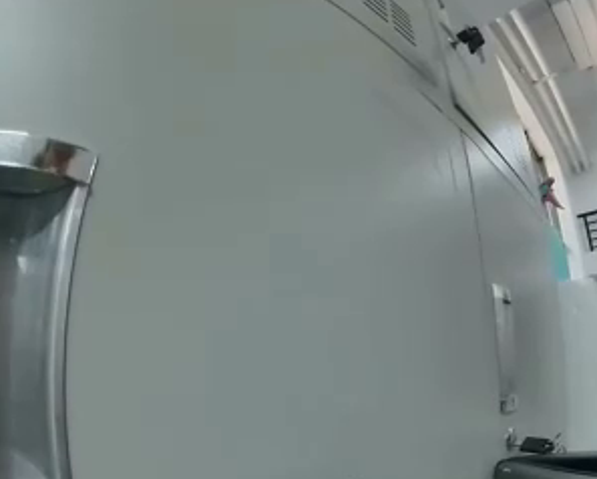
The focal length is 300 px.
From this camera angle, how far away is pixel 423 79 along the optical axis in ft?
0.82

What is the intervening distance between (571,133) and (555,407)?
5.87m

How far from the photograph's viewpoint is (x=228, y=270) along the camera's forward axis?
0.10 m

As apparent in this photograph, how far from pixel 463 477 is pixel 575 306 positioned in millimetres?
409

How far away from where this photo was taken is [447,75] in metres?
0.30

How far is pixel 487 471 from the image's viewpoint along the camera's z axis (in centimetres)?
14.0

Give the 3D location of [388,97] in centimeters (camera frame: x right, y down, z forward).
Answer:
(5.7, -9.9, 20.3)

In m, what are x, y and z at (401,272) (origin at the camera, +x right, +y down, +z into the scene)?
(0.052, 0.016, 0.150)

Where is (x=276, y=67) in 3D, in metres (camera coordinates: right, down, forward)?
(-0.013, -0.085, 0.151)

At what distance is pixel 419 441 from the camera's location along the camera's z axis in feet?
0.39

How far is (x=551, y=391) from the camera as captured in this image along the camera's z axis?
0.812ft

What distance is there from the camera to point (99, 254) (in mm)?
84

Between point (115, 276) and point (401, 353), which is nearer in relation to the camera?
point (115, 276)

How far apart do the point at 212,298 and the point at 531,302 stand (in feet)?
1.07

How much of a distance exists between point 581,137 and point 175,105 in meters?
6.47

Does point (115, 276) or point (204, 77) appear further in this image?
point (204, 77)

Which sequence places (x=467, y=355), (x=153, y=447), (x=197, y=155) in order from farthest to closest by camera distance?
(x=467, y=355) > (x=197, y=155) > (x=153, y=447)

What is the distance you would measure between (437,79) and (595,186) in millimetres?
6124

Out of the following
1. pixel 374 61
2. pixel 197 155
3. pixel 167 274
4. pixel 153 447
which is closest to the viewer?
pixel 153 447

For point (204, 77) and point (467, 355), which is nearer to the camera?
point (204, 77)

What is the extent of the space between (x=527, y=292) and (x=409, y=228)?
0.21 meters

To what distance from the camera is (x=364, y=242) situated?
14.2 centimetres

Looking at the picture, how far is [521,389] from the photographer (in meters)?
0.20
